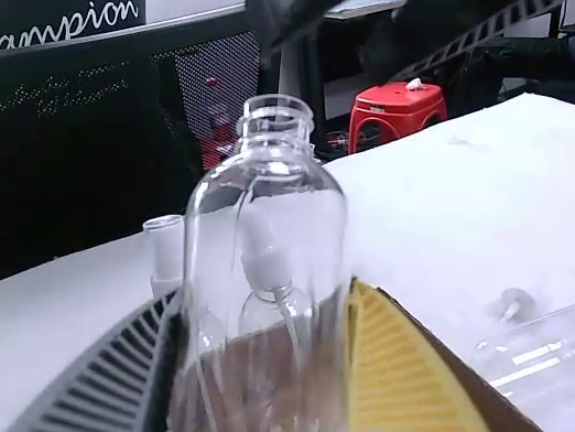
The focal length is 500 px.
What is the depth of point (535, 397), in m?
0.28
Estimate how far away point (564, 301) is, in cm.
34.8
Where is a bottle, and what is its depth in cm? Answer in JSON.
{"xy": [272, 314], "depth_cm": 10.8}
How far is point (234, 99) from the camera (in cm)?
64.0
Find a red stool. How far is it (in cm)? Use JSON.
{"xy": [402, 111], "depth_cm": 173.8}
